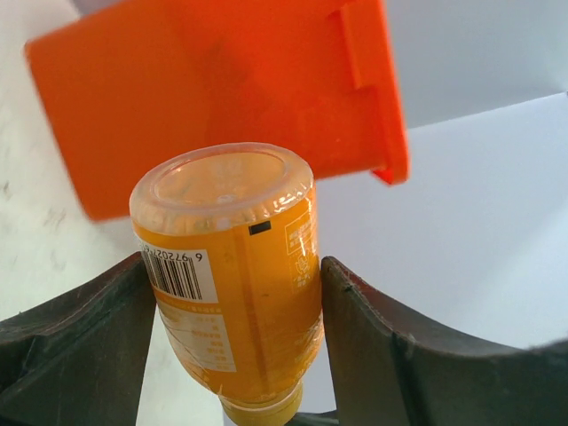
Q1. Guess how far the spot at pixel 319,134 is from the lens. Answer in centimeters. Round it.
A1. The camera is 41 cm from the spot at pixel 319,134.

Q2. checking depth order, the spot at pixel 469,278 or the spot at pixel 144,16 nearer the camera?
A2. The spot at pixel 144,16 is nearer.

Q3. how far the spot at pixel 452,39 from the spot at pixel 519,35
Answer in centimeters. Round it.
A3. I'd say 14 cm.

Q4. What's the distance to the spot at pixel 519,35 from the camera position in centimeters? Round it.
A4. Roughly 80 cm.

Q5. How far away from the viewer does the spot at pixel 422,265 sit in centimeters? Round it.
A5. Looks like 88 cm.

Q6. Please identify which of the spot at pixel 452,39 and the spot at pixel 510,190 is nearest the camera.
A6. The spot at pixel 452,39 is the nearer one.

